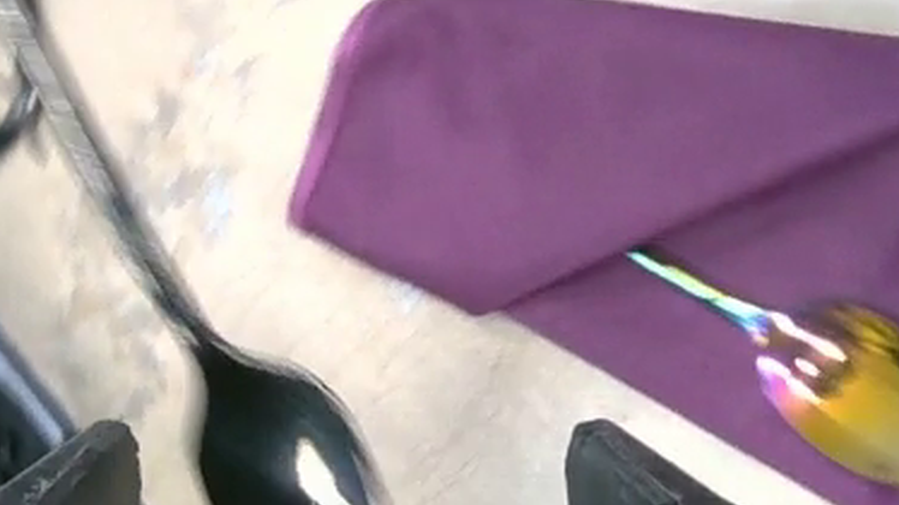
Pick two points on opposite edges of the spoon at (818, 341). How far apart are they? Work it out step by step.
True size ≈ 3.7 cm
Edges: (764, 396), (854, 306)
Size in the image = √((854 - 764)² + (396 - 306)²) = 127 px
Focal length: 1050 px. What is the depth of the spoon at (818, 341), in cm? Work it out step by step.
Depth = focal length × true size / size in the image = 1050 × 3.7 / 127 = 30.6 cm
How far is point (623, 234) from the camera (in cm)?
31.9
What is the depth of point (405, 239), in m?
0.376
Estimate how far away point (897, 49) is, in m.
0.269
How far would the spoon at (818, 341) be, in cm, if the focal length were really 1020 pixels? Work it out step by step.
Depth = focal length × true size / size in the image = 1020 × 3.7 / 127 = 29.7 cm
